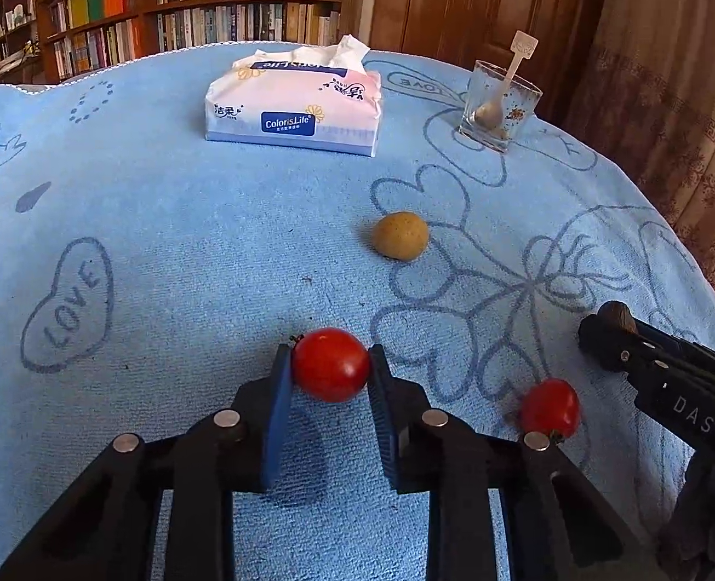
Am I right that the blue cloth at (167, 219) is closer to the camera than the red tomato at (330, 364), or not?
Answer: no
From where the camera sits, does the spot at (595, 218) lie nearer than the spot at (194, 345)?
Answer: no
Tell me which of the spot at (158, 197) and the spot at (496, 358) sits nearer to the lens.
Answer: the spot at (496, 358)
I need to know if the spot at (245, 194) is closer than 140 mm to the camera.
Answer: no
How far is the red tomato at (330, 364) located from the blue cloth at (167, 219)?
Answer: roughly 129 mm
How far is the spot at (496, 358) to the spot at (194, 345)?
Answer: roughly 136 mm
